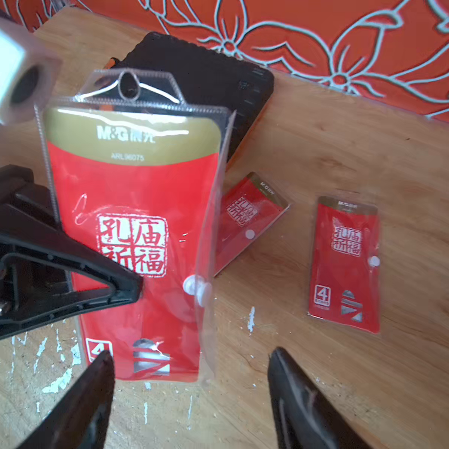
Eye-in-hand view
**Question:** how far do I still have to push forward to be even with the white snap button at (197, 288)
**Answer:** It's 4.9 cm.

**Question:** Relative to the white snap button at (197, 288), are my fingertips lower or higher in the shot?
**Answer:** The fingertips are lower in the shot.

